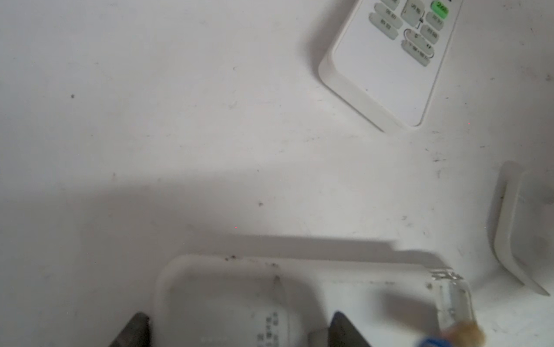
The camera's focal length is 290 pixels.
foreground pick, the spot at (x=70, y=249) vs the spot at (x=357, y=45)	spot at (x=70, y=249)
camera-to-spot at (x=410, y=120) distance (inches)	6
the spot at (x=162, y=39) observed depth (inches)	5
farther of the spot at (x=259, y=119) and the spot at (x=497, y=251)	spot at (x=497, y=251)
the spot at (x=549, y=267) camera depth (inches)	7
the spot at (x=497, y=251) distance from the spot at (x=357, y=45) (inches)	5
